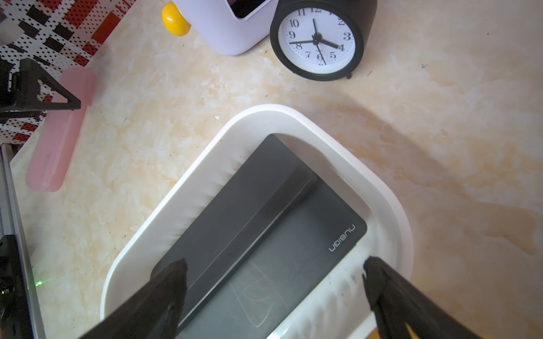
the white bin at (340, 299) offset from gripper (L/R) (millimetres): right by 54
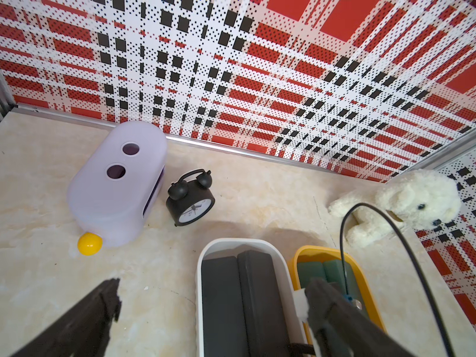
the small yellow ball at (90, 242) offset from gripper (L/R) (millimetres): left by 168
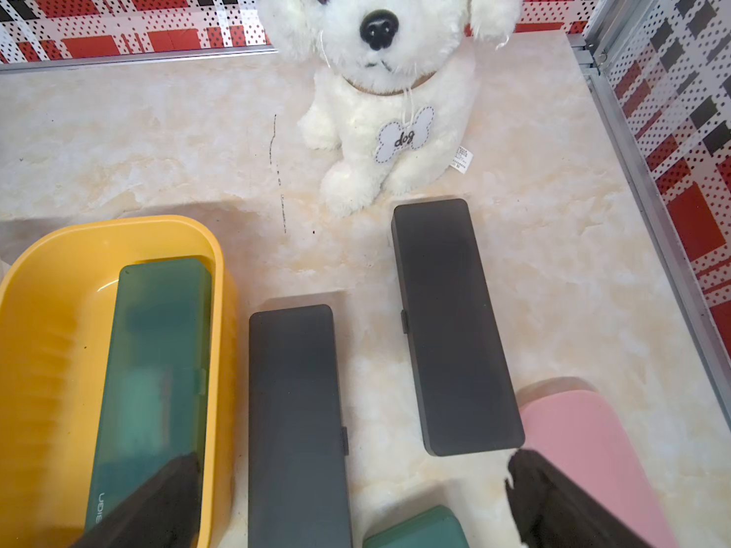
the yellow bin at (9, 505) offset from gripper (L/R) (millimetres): left by 235
